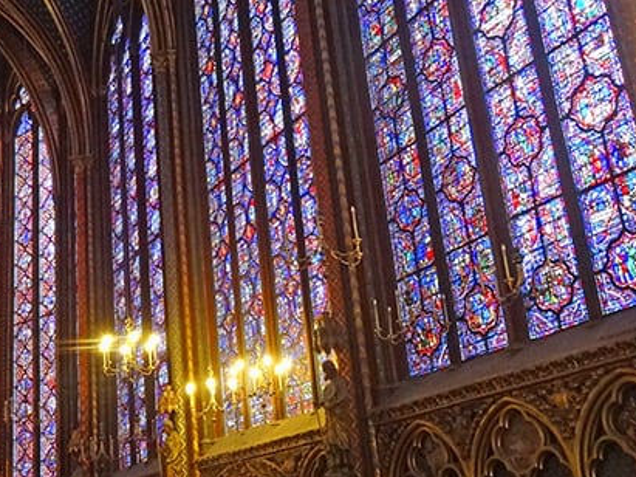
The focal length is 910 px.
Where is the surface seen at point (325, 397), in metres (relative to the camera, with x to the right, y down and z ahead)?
(0.09, 2.04, 11.73)

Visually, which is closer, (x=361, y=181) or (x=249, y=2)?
(x=361, y=181)

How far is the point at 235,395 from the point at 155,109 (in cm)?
638

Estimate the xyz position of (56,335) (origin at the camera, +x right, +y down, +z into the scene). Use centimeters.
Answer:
(-637, 236, 2175)

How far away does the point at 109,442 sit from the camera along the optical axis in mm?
19088

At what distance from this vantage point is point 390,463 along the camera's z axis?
439 inches

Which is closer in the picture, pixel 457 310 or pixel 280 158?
pixel 457 310

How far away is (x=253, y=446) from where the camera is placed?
1395 centimetres

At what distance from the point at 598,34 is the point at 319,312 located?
5.48 m

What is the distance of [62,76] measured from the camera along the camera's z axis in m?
22.5

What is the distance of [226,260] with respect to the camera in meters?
16.0

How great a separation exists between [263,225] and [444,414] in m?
5.46

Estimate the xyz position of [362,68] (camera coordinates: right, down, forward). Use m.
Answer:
(0.62, -2.37, 12.88)

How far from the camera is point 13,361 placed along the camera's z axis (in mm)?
23005

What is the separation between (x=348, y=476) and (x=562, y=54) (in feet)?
18.2

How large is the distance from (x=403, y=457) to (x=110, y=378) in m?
10.5

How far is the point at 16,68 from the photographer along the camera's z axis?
23585 millimetres

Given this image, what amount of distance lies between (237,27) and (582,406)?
10178mm

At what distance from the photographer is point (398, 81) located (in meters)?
12.3

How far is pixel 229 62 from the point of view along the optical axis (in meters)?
16.7

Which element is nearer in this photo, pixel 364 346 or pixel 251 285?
pixel 364 346

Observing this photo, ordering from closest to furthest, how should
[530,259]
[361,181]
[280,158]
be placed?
[530,259] < [361,181] < [280,158]

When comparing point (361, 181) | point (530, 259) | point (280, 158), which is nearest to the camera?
point (530, 259)
